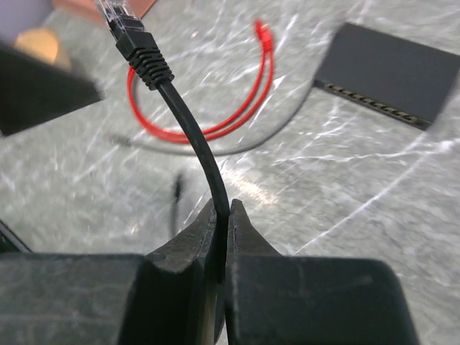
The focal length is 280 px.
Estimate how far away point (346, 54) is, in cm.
38.3
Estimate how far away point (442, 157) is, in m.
0.345
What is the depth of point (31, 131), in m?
0.496
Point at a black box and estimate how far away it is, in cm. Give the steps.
Location: (398, 77)
Edges: (372, 108), (400, 39)
Span in pixels = sqrt((400 - 372)**2 + (108 - 39)**2) = 74 px
Real span ~ 10.0 cm
Distance from the camera = focal length * real span / span in pixels = 280 * 10.0 / 74 = 37.8 cm
